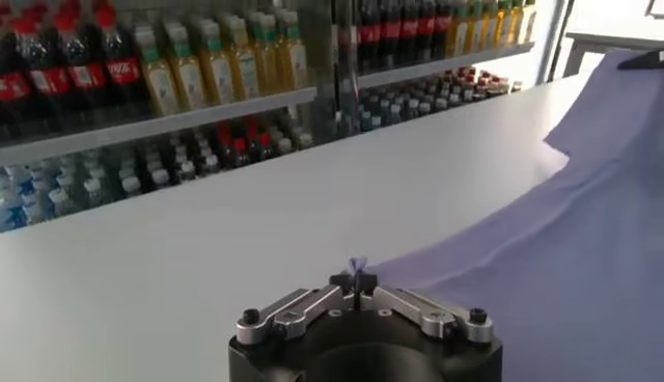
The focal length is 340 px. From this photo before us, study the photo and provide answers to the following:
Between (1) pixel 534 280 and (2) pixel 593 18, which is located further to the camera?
(2) pixel 593 18

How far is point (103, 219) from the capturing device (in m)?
0.38

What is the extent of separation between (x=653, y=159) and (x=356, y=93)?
683mm

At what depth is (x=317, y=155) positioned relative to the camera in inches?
19.15

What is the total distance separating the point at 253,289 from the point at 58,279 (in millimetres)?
182

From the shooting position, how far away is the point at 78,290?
0.30 metres

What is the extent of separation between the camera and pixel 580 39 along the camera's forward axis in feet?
3.97

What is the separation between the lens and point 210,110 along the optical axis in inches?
35.17

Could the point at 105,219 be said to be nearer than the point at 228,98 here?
Yes

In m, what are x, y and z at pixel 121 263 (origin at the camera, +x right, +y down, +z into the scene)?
(-0.200, 0.063, 0.323)

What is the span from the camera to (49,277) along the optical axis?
1.018 feet

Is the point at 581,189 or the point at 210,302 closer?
the point at 210,302

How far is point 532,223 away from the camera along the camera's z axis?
320mm

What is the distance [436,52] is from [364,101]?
299 millimetres

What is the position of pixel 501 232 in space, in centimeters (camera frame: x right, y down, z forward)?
(15.7, 3.3, 31.6)

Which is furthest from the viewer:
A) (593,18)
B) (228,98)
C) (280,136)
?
(593,18)

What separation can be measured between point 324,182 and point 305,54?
669 millimetres

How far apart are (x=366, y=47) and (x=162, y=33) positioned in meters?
0.57

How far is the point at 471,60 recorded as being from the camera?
4.072 feet

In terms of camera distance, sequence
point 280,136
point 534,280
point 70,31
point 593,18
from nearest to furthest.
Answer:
point 534,280 → point 70,31 → point 280,136 → point 593,18

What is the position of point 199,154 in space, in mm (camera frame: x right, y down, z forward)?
(-404, -129, 1042)

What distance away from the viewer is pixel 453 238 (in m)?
0.33

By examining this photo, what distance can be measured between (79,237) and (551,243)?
46.0 cm
